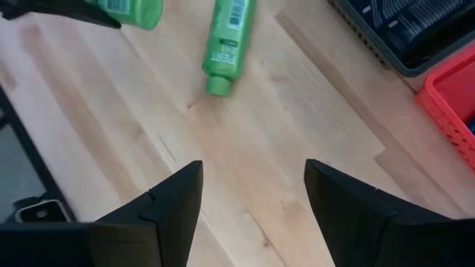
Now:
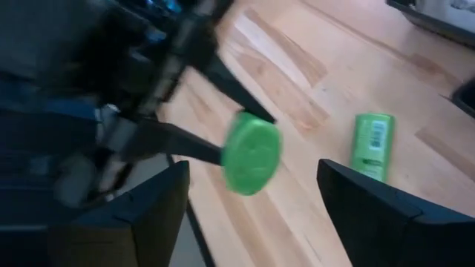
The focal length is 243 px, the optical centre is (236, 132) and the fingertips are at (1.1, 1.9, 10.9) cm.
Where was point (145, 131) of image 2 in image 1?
out of view
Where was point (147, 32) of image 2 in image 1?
out of view
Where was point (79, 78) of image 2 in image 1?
out of view
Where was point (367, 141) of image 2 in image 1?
[226, 17]
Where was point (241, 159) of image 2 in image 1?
out of view
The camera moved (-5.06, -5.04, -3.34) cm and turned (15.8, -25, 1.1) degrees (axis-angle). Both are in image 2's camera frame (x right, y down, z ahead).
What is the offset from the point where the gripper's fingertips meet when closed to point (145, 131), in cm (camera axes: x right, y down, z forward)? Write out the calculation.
In image 1: out of view, so can't triangulate
Estimated depth ≈ 14.6 cm
Right of the camera = (x − centre x) × depth / focal length = (145 − 236) × 14.6 / 243 = -5.5 cm
Down from the camera = (y − centre y) × depth / focal length = (131 − 132) × 14.6 / 243 = -0.1 cm
From the fingertips = (right, down, depth) − fingertips = (-5.5, -0.1, 14.6) − (1.1, 1.9, 10.9) = (-6.6, -2.0, 3.7) cm
Is that point where the fingertips would close? no
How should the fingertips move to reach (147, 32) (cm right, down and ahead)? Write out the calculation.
In image 1: out of view, so can't triangulate
Estimated depth ≈ 14.6 cm
Right of the camera = (x − centre x) × depth / focal length = (147 − 236) × 14.6 / 243 = -5.3 cm
Down from the camera = (y − centre y) × depth / focal length = (32 − 132) × 14.6 / 243 = -6.0 cm
From the fingertips = (right, down, depth) − fingertips = (-5.3, -6.0, 14.6) − (1.1, 1.9, 10.9) = (-6.4, -7.9, 3.7) cm
Is that point where the fingertips would close? no
